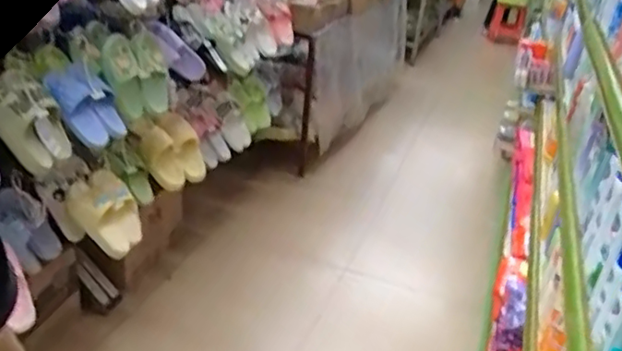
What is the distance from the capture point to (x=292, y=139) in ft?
9.550

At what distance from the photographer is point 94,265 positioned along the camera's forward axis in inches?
78.77

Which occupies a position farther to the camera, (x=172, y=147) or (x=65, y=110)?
(x=172, y=147)

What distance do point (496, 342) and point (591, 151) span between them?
31.41 inches

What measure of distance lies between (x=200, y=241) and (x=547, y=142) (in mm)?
1394

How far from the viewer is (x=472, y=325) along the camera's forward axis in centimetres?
204.5

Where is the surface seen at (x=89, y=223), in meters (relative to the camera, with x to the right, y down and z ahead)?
(-0.615, 0.135, 1.651)

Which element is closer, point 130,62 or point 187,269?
point 130,62

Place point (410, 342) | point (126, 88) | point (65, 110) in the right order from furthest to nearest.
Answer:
point (410, 342)
point (126, 88)
point (65, 110)

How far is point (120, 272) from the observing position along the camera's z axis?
2047 millimetres

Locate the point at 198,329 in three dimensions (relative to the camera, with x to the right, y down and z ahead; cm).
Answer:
(-39.4, 54.0, 208.4)

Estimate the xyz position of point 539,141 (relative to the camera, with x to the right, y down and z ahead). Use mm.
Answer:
(892, -132, 2317)

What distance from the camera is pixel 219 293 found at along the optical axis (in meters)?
2.286

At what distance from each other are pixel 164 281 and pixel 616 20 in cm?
162.4

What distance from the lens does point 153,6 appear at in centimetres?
163.3

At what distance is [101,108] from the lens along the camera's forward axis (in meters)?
1.537

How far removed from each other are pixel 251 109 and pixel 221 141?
27.2 centimetres

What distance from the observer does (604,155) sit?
1095 mm

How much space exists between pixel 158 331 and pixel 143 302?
4.46 inches

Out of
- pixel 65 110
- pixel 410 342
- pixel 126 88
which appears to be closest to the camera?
pixel 65 110

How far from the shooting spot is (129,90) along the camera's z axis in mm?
1679

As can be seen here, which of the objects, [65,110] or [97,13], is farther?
[97,13]

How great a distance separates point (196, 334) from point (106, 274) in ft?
1.232
